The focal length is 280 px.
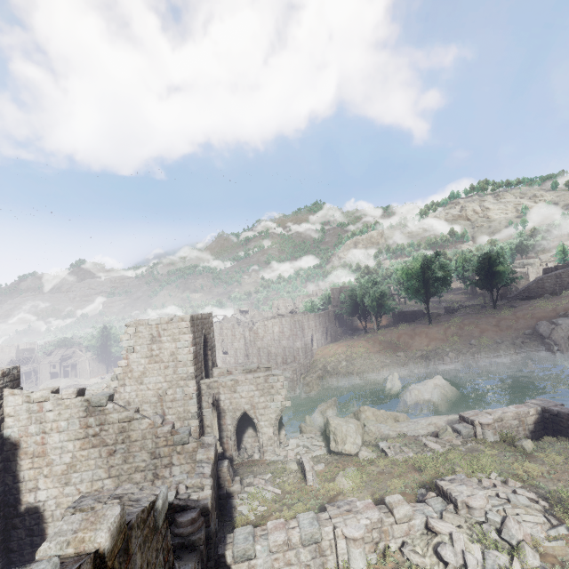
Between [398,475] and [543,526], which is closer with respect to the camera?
[543,526]

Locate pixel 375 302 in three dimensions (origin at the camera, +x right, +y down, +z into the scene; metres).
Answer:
(17.41, 3.48, 54.34)

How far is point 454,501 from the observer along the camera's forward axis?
34.3 feet

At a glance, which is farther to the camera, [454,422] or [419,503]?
[454,422]

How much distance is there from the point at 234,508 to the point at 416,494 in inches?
327

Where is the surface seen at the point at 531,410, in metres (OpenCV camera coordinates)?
(14.73, 7.51, 16.98)

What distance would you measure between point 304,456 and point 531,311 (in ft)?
148

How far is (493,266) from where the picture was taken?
47.1m

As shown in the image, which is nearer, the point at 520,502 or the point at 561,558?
the point at 561,558

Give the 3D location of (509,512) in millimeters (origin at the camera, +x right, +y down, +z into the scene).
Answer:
(8108, 8203, 10234)

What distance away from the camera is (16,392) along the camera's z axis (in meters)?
13.0

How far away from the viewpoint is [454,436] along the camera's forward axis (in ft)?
53.6

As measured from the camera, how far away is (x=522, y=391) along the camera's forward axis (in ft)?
97.3

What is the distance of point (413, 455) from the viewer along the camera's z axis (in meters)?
14.9

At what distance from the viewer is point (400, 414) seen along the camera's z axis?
2288 cm

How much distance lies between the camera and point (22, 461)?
12.7m

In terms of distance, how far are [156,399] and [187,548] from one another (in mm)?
11325

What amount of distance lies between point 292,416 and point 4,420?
25240 millimetres

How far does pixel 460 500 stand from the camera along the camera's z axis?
10.3m

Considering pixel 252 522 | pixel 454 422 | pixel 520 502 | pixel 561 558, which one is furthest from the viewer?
pixel 454 422

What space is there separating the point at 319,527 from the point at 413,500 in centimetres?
504

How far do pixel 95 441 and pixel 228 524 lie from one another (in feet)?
23.5

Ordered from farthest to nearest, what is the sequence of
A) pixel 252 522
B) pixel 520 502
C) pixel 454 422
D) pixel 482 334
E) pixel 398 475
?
1. pixel 482 334
2. pixel 454 422
3. pixel 398 475
4. pixel 252 522
5. pixel 520 502
